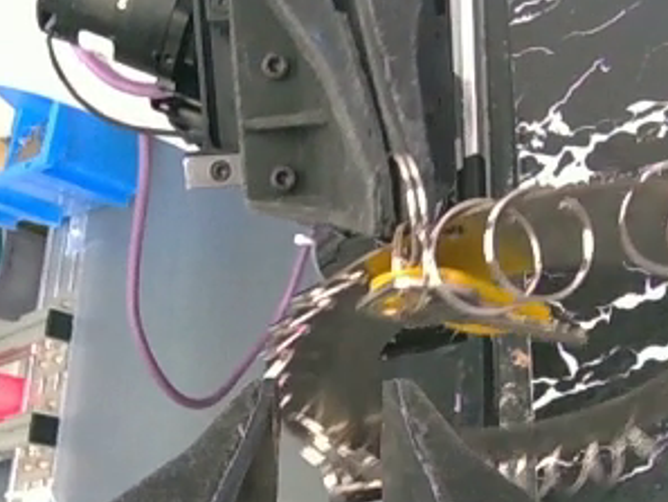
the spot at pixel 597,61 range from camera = 0.543m
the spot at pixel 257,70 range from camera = 0.236m
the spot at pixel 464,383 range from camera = 0.542m
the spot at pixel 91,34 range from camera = 0.314m
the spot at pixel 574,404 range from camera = 0.481m
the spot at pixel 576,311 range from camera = 0.497m
